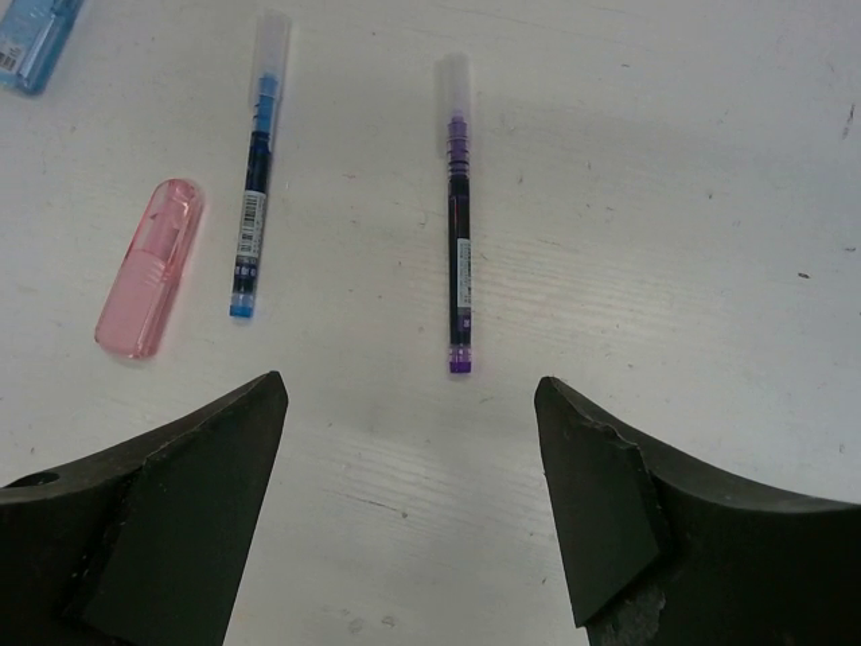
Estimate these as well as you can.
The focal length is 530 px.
| TCP advance needed to reach the blue pen seen at (273, 27) (millimetres) | 187 |
| the purple pen seen at (455, 66) sideways distance from gripper (millimetres) | right: 16 |
| the pink highlighter seen at (139, 303) from gripper fingertips (millimetres) | 158 |
| lateral correction for the blue pen seen at (273, 27) | left |
